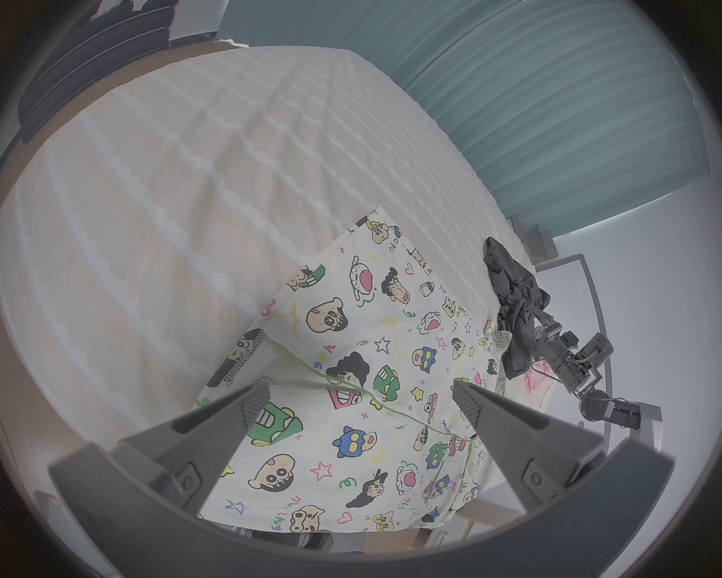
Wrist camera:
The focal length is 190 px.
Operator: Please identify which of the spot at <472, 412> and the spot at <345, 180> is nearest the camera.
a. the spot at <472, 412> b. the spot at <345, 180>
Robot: a. the spot at <472, 412>
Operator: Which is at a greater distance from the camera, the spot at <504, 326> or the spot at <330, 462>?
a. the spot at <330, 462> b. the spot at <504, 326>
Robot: b. the spot at <504, 326>
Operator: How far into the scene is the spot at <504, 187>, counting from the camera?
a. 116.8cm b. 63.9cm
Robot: a. 116.8cm
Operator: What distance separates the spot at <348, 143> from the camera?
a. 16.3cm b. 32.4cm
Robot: b. 32.4cm
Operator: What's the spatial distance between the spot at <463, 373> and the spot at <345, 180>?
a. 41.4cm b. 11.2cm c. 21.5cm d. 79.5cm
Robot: a. 41.4cm
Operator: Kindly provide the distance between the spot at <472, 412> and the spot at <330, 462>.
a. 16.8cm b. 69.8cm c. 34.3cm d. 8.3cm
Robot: a. 16.8cm
